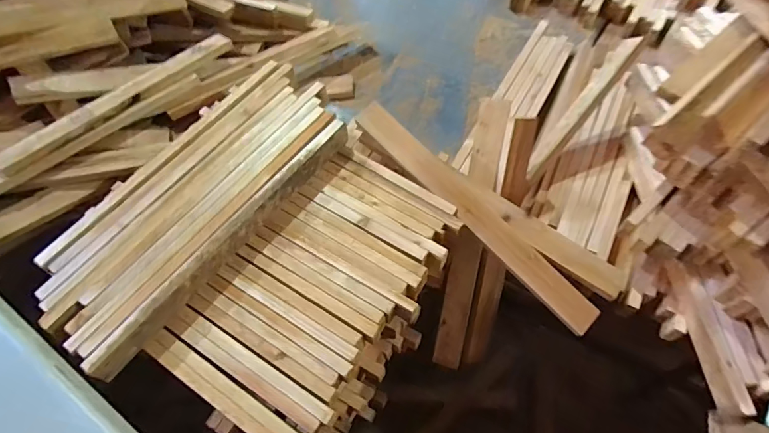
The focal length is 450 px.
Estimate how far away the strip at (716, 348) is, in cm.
66.4
